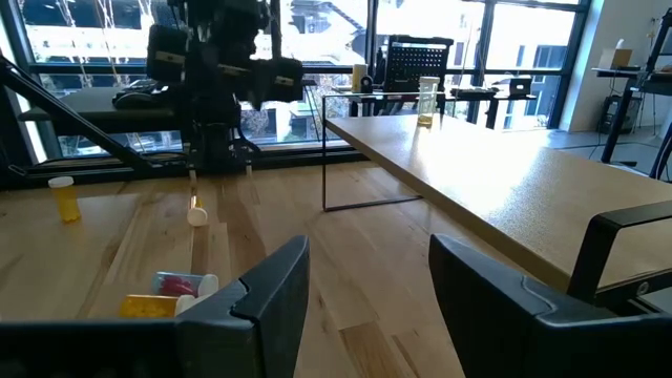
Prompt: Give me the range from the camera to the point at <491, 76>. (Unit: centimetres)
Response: 406 cm

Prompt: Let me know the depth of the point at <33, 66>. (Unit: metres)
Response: 2.70 m

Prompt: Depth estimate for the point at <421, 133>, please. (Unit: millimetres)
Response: 418 mm

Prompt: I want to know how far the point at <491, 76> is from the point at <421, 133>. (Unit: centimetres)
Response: 422 cm

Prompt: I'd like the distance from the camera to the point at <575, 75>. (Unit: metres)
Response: 4.28 m

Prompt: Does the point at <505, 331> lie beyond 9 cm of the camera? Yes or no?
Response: no

